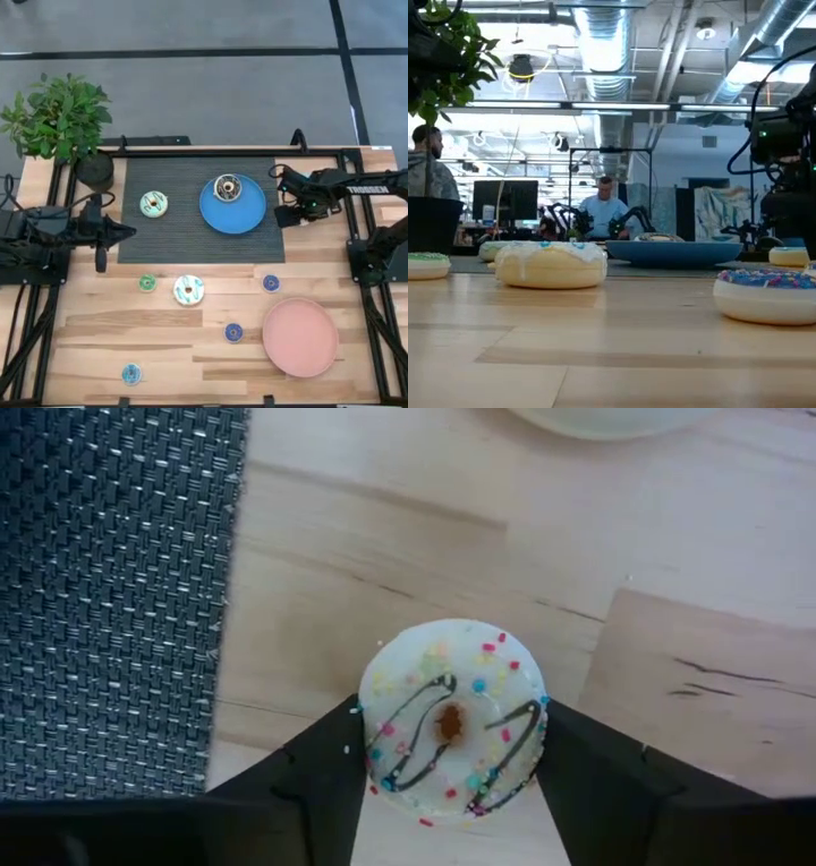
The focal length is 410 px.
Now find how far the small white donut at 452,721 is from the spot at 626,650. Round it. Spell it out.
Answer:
six centimetres
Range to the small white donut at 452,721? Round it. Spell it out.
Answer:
nine centimetres
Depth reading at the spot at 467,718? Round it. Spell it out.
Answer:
nine centimetres
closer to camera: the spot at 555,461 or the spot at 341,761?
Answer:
the spot at 341,761
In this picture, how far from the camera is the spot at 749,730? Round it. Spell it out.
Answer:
twelve centimetres
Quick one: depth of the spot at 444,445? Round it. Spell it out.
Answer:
ten centimetres
